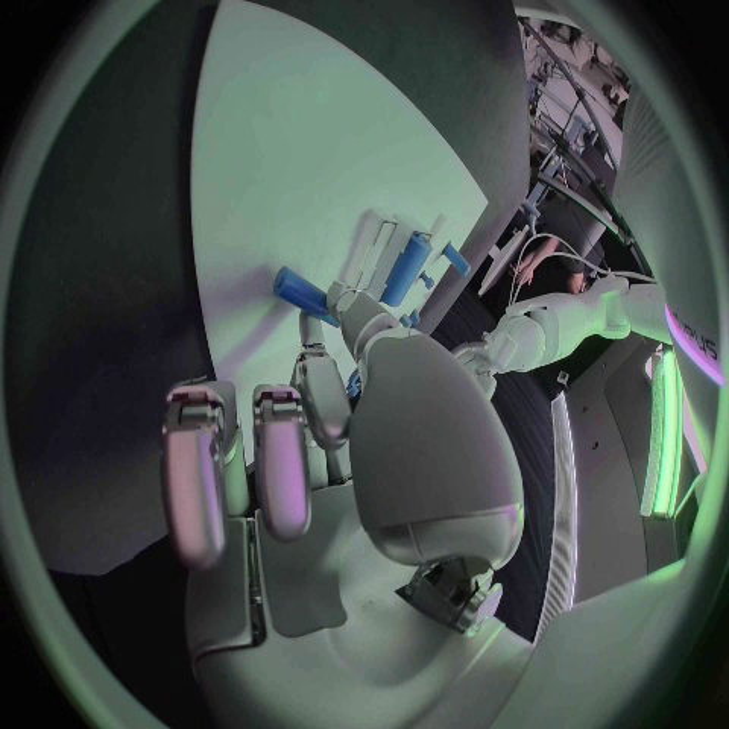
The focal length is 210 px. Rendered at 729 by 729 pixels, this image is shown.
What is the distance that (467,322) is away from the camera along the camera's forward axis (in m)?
1.827

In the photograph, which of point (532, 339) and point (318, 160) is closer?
point (318, 160)

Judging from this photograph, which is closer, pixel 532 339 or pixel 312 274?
pixel 312 274

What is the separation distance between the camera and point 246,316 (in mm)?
116

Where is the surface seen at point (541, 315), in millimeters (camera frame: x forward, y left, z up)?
(305, -361, 77)

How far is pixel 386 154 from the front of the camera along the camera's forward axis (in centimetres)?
10.1

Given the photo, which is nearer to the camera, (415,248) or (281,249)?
(281,249)

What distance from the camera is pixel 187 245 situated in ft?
0.215

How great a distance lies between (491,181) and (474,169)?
0.302ft

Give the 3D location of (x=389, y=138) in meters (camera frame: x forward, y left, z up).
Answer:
(0.094, -0.018, 0.109)

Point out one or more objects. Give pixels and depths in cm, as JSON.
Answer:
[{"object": "cylinder", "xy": [404, 269], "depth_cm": 17.0}, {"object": "small blue peg", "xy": [304, 293], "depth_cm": 11.8}]

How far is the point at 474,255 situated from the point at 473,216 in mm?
230

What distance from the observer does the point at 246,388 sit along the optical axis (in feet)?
0.537

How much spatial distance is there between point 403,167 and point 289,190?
3.38 inches

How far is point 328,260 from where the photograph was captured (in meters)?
0.135

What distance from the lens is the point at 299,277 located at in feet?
0.380

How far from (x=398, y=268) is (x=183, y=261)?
6.18 inches

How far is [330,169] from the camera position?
0.087m
